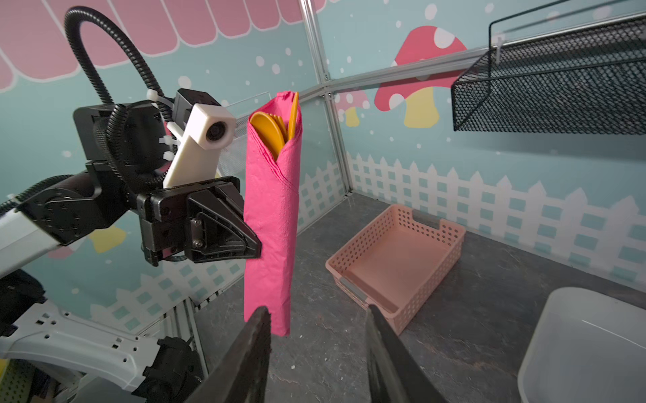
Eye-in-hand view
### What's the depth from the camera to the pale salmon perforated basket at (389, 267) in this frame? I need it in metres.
0.606 metres.

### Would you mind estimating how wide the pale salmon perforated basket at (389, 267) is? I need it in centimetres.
21.9 centimetres.

